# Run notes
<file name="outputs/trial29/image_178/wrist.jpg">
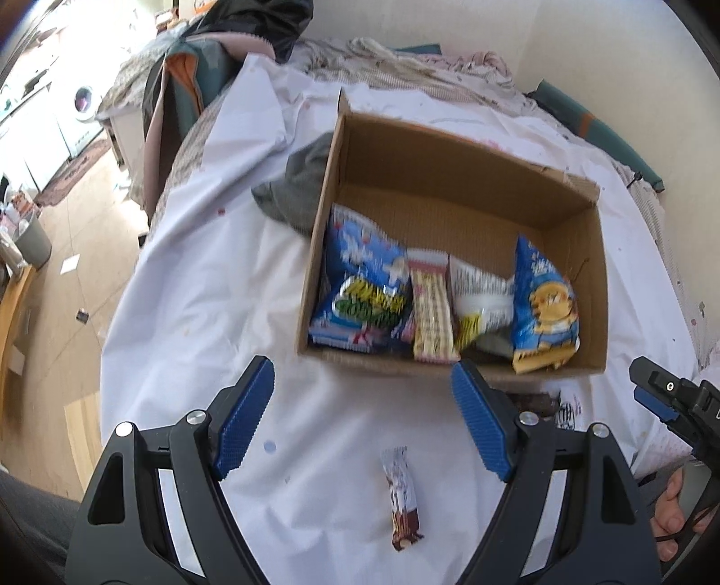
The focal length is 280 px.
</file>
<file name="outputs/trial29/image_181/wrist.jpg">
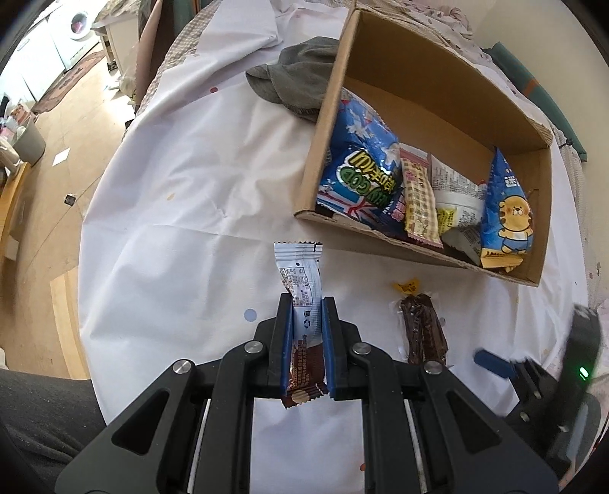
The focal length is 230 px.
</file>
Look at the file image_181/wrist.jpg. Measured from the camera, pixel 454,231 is 21.2 centimetres away.
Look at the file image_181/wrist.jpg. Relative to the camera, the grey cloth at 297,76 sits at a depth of 22.9 centimetres.
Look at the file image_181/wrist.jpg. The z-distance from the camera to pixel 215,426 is 4.2 centimetres.
